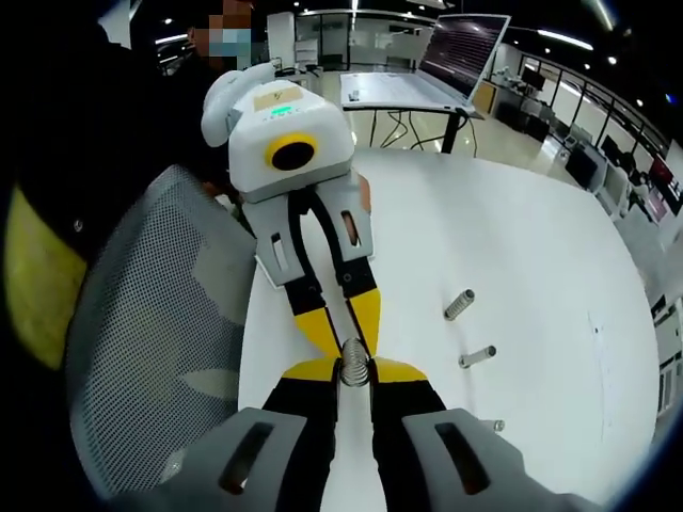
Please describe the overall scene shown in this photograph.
The photograph shows a white table in an office-like room, viewed from just behind a gripper with black and yellow fingers. A second, similar gripper faces it, and their tips meet around a small coiled metal object, while other small metal pieces lie on the table. A grey mesh surface is on the left, and desks, screens and ceiling lights are visible in the background.

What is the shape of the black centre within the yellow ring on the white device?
Round, appearing slightly oval.

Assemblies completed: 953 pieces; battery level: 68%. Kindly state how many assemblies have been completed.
The number of assemblies completed is 953 pieces.

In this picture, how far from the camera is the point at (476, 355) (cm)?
18.7

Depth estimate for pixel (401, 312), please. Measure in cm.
25.6

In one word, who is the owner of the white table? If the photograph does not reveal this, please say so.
Unknown.

